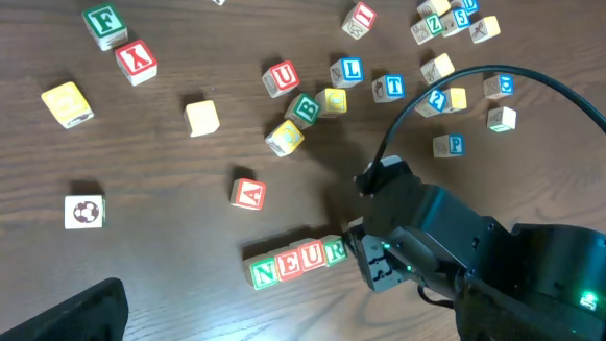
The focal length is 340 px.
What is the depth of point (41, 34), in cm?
33.7
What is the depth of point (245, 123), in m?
0.41
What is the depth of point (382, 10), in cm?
50.6
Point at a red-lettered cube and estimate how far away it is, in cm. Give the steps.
Position in the image: (247, 197)
Endpoints: (233, 191), (264, 197)
Span in pixels = √((264 - 233)² + (197 - 191)²) = 32 px
Physical span ≈ 3.5 cm
Distance from the camera = focal length × physical span / span in pixels = 340 × 3.5 / 32 = 37.2 cm
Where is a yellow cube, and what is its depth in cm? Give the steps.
Position in the image: (284, 138)
Endpoints: (273, 150), (296, 127)
Span in pixels = √((296 - 273)² + (150 - 127)²) = 33 px
Physical span ≈ 3.8 cm
Distance from the camera = focal length × physical span / span in pixels = 340 × 3.8 / 33 = 39.2 cm
